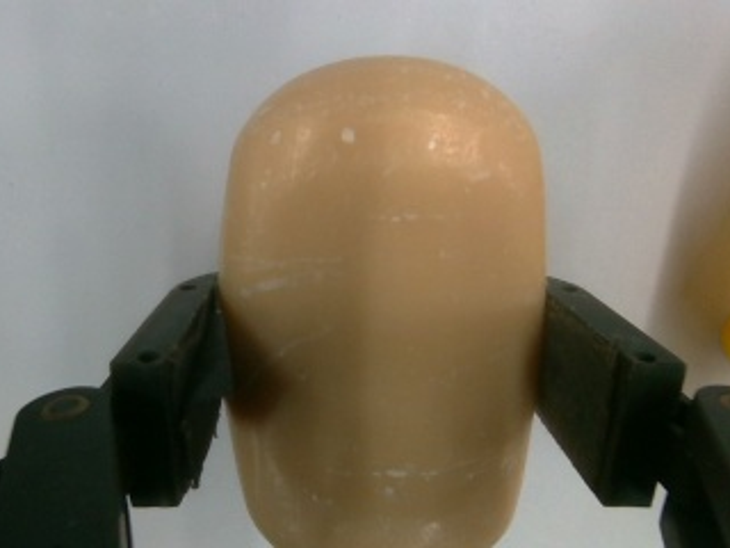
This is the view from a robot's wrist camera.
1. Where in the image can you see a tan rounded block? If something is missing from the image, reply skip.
x=382, y=309
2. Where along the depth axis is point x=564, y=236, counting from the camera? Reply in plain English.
Its depth is about 16.0 centimetres.
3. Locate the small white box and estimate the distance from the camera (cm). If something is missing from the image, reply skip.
skip
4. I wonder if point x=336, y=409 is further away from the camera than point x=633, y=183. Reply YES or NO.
NO
